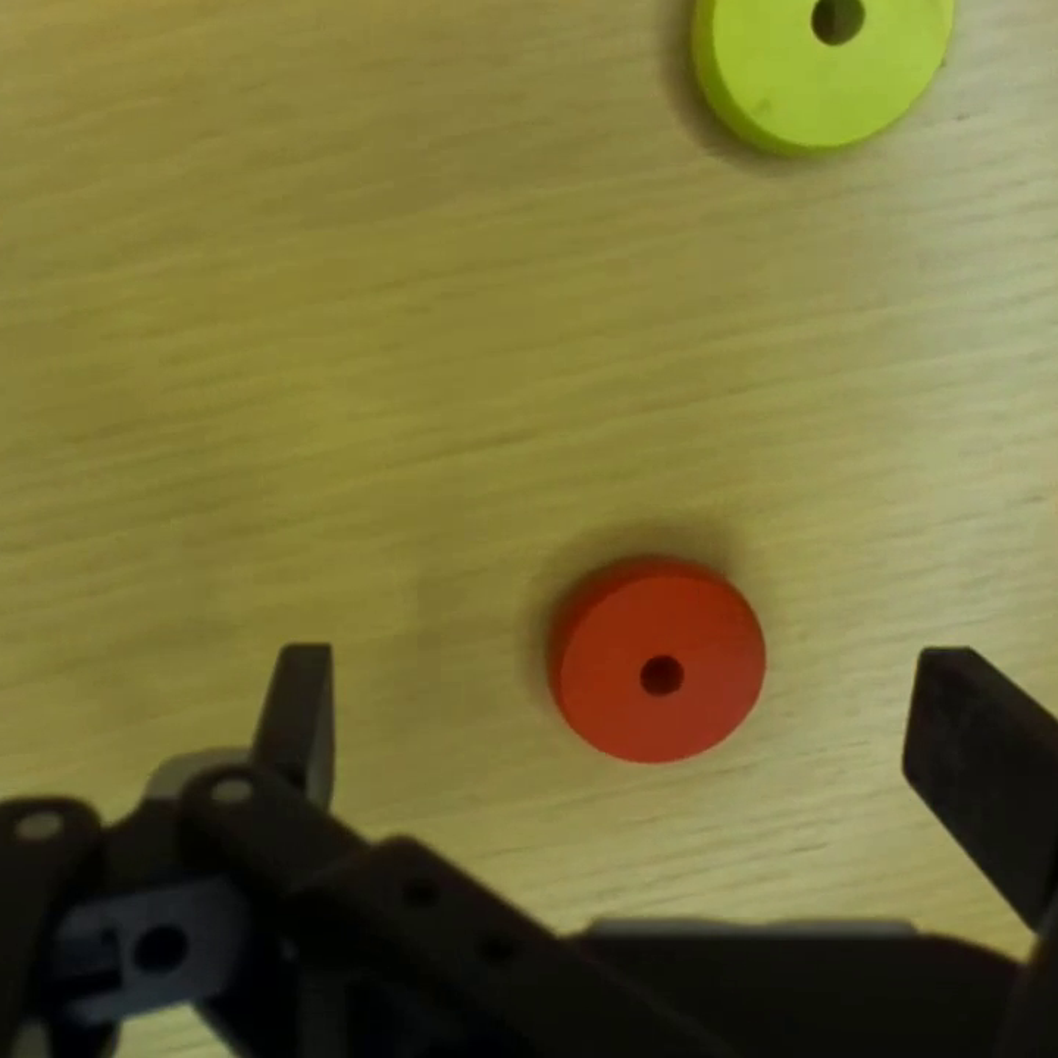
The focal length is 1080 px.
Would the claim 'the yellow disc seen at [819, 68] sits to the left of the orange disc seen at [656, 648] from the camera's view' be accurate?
no
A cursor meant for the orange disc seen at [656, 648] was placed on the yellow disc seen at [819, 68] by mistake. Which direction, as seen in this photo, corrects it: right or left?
left
